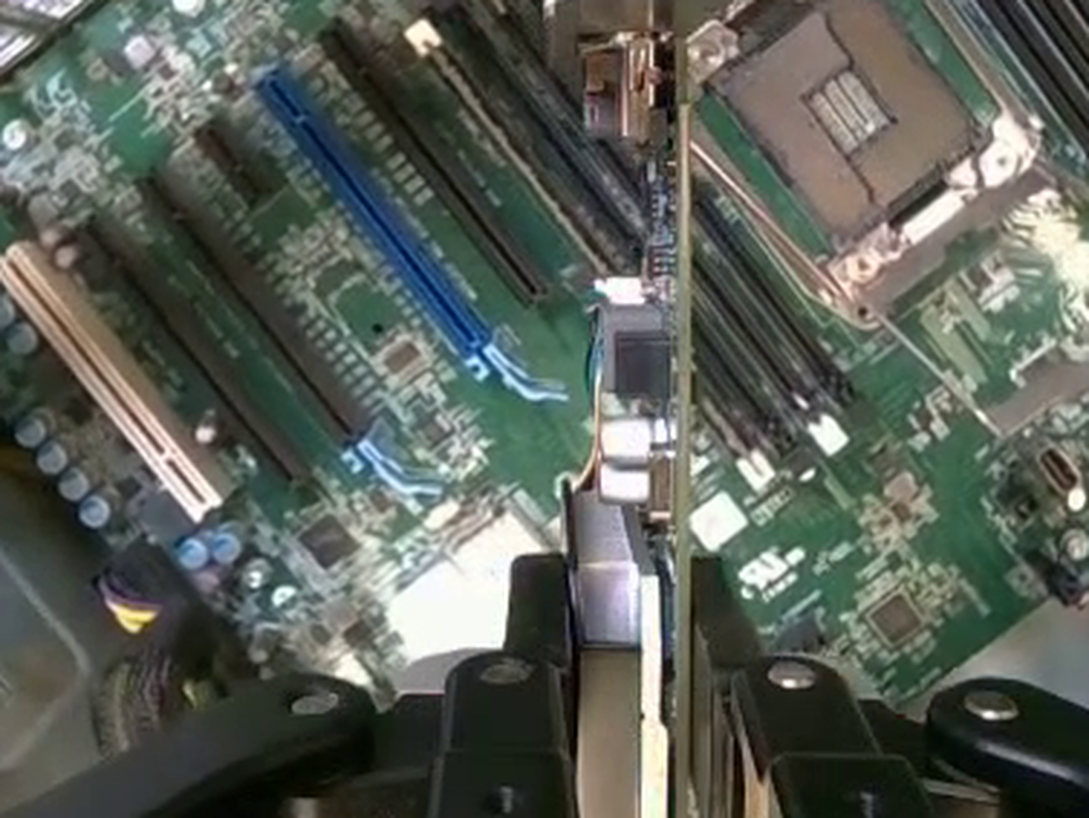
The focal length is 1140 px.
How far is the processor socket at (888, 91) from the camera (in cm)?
29.9
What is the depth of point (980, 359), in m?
0.304
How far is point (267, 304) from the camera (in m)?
0.304
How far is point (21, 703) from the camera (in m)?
0.255
